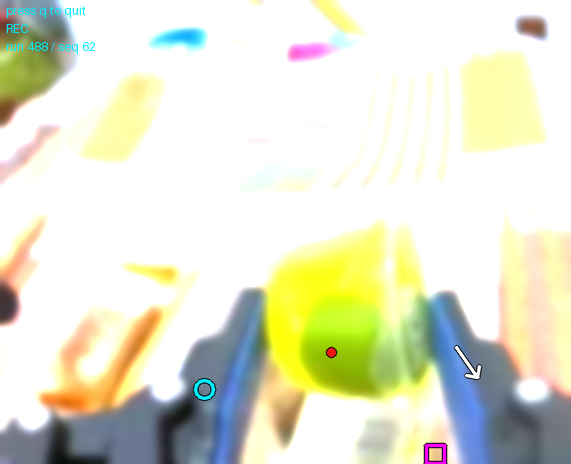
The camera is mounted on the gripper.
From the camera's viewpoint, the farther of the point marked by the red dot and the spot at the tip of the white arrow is the point marked by the red dot.
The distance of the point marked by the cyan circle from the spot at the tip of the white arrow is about 5.2 centimeters.
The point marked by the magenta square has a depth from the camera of 15.4 centimeters.
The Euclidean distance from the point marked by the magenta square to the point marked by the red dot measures 8.5 centimeters.
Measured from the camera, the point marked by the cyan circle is 8.3 centimeters away.
